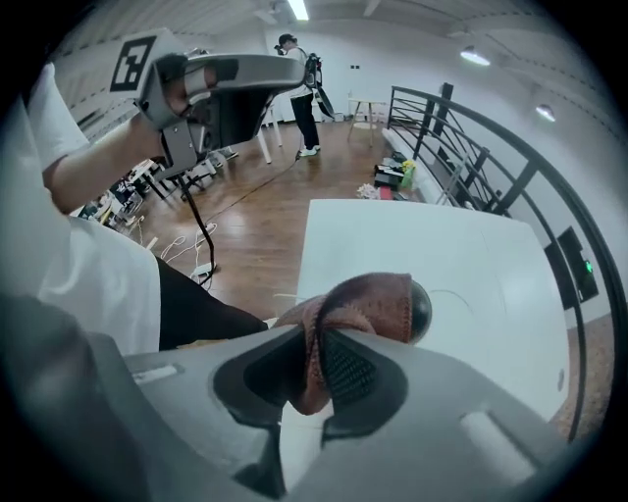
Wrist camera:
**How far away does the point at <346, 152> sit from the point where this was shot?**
201.6 cm

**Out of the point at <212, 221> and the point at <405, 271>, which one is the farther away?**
the point at <212, 221>

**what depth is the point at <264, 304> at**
99.6 cm

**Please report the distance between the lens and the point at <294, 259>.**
115.6 cm

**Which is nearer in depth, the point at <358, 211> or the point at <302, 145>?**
the point at <358, 211>

